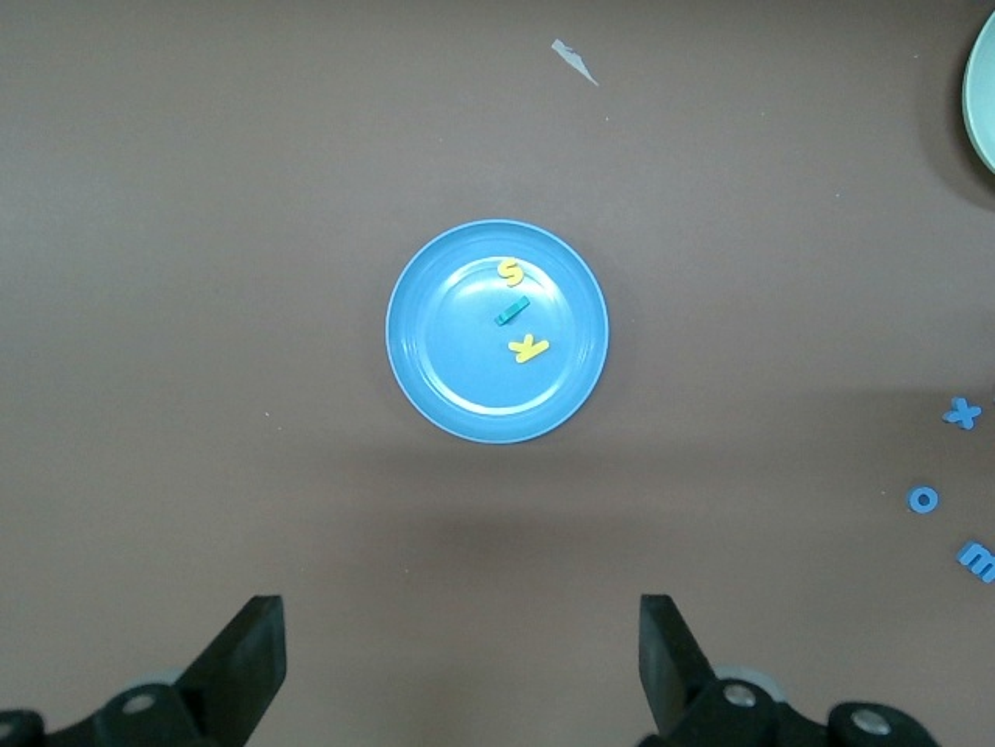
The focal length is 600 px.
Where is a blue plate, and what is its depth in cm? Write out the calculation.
Location: (453, 366)
Edge pixels: (417, 252), (576, 410)
Size in pixels = sqrt((576 - 417)**2 + (410 - 252)**2) = 224 px
Actual size ~ 19.9 cm
Distance from the camera = focal length * actual size / size in pixels = 600 * 19.9 / 224 = 53.3 cm
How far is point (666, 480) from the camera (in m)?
0.565
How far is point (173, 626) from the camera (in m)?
0.602
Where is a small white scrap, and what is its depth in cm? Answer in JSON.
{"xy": [576, 59], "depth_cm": 53.1}
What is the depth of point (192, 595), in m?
0.597
